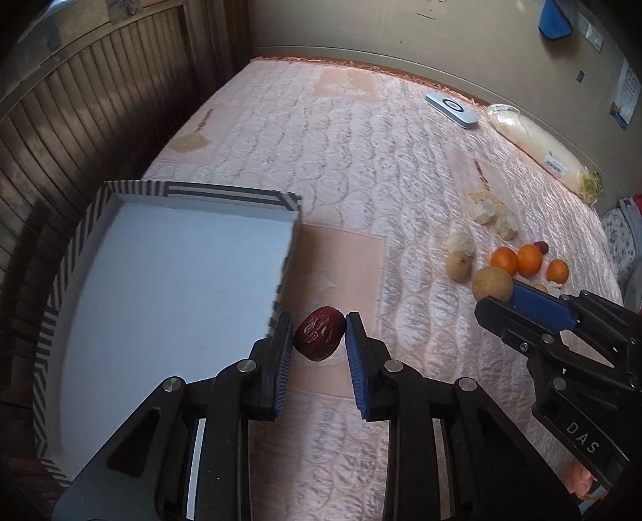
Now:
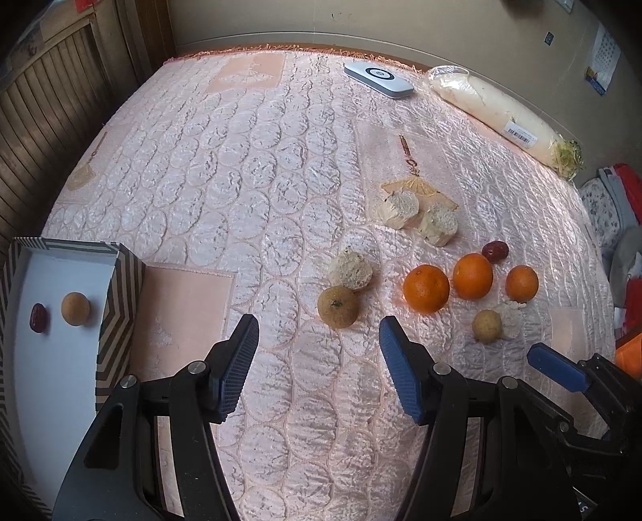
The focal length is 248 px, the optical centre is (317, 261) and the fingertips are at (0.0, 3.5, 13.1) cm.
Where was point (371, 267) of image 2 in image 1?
[474, 243]
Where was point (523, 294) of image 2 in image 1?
[559, 279]
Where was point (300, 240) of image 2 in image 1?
[426, 221]
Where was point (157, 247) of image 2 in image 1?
[309, 210]
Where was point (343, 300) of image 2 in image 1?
[466, 259]
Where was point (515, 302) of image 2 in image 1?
[555, 283]
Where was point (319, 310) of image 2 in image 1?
[448, 267]
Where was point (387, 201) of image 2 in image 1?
[477, 203]
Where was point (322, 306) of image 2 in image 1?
[451, 263]
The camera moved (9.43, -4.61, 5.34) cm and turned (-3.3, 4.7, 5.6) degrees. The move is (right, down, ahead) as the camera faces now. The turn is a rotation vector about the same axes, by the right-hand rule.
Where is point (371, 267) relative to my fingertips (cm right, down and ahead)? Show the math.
In image 1: (474, 243)
Lens distortion: too large to triangulate
Depth ≈ 15.6 cm
Right of the camera = (x - centre x) · depth / focal length = (371 - 317) · 15.6 / 248 = 3.4 cm
Down from the camera = (y - centre y) · depth / focal length = (267 - 261) · 15.6 / 248 = 0.4 cm
Offset = (right, down, depth) - fingertips = (3.4, 0.4, 15.6) - (0.0, 3.5, 13.1) = (3.4, -3.1, 2.5) cm
Would the fingertips close on that exact spot? no
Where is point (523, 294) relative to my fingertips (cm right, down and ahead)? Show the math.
In image 1: (559, 279)
Lens distortion: too large to triangulate
Depth ≈ 15.3 cm
Right of the camera ≈ 17.3 cm
Down from the camera ≈ 2.8 cm
Offset = (right, down, depth) - fingertips = (17.3, 2.8, 15.3) - (0.0, 3.5, 13.1) = (17.3, -0.7, 2.2) cm
Would the fingertips close on that exact spot? no
